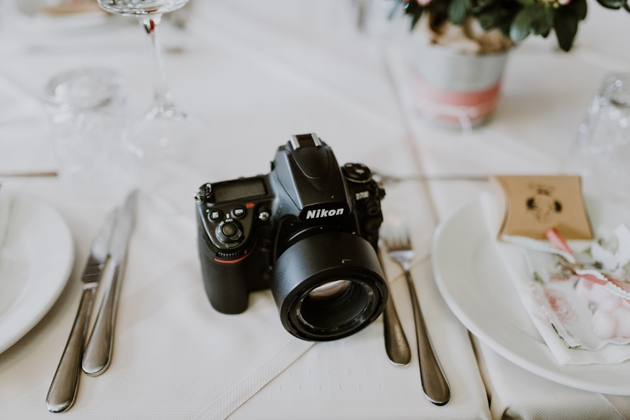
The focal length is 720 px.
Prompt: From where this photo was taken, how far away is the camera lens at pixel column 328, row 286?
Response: approx. 56 cm

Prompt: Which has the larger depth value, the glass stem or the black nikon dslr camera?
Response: the glass stem

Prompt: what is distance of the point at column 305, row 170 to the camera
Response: approx. 53 cm

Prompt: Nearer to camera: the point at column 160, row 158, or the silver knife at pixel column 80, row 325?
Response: the silver knife at pixel column 80, row 325

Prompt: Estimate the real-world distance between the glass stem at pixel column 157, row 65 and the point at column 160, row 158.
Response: approx. 10 cm

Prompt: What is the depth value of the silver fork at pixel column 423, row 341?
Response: approx. 56 cm

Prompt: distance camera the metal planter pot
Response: approx. 75 cm

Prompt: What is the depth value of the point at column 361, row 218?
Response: approx. 56 cm

